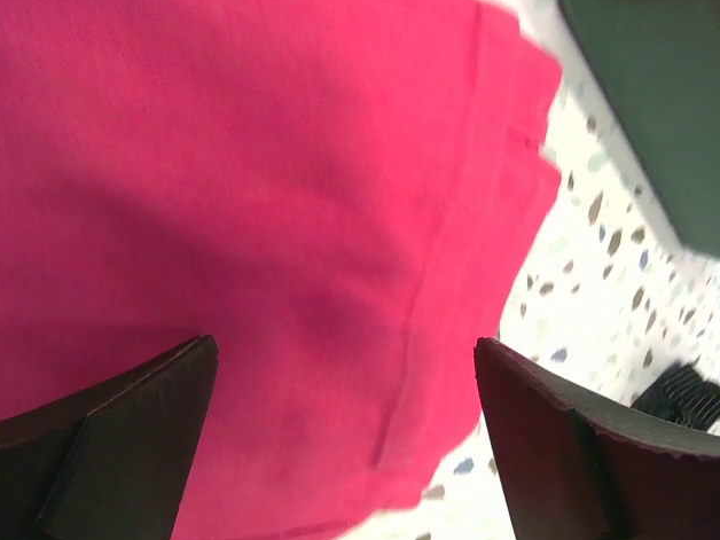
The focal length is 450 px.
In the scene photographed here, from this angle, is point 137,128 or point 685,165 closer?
point 137,128

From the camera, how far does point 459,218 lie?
178 millimetres

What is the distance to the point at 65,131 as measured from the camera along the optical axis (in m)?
0.11

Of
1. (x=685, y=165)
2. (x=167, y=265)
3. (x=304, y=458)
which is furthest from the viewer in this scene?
(x=685, y=165)

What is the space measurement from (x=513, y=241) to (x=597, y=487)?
5.70 inches

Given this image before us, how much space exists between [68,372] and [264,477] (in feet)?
0.25

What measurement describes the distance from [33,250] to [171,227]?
3.3 cm

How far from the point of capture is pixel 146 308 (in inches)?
5.12

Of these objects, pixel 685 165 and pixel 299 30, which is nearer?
pixel 299 30

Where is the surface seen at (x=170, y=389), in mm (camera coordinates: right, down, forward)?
(-48, 30, 113)

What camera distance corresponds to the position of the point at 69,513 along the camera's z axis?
75mm

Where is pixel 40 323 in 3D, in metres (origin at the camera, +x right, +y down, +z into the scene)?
(-0.084, 0.014, 0.118)

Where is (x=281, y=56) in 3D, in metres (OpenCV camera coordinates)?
(-0.023, -0.062, 0.130)

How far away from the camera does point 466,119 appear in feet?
0.56

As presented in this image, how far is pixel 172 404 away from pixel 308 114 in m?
0.09

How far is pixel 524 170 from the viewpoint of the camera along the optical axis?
0.640 feet

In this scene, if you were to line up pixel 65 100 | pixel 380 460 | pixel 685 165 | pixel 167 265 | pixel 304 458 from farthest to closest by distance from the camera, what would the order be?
pixel 685 165
pixel 380 460
pixel 304 458
pixel 167 265
pixel 65 100

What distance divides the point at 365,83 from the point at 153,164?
0.07 metres

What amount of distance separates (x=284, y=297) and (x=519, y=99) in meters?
0.13

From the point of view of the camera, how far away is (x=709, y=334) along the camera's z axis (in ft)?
1.47

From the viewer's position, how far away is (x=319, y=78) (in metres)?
0.14

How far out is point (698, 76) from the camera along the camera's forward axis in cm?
20.4
